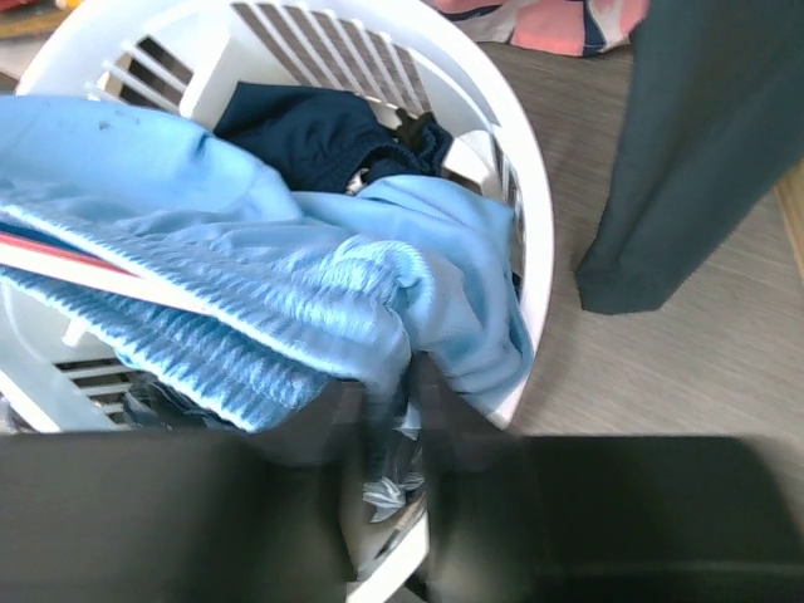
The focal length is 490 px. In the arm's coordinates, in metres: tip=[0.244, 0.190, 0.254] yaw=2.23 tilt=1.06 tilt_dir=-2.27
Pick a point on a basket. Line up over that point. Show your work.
Basket: pixel (168, 55)
Spot straight below the gripper: (508, 368)
Offset right in the picture ≈ -0.236 m
Offset up in the picture ≈ 0.236 m
Picture right, in the arm's axes = (cos(yaw), sin(yaw)) = (cos(2.23), sin(2.23)) = (-0.612, 0.790)
Picture up, in the arm's axes = (-sin(yaw), cos(yaw)) = (-0.790, -0.612)
Move = offset right × picture right + offset up × picture up = -0.236 × (-0.612, 0.790) + 0.236 × (-0.790, -0.612) = (-0.042, -0.331) m
Goal = tip + move = (0.244, 0.190) + (-0.042, -0.331) = (0.202, -0.141) m
Length of the move = √((-0.042)² + (-0.331)²) = 0.334 m
Lined up to begin with (within 0.02 m)? 0.334 ≥ 0.02, so no
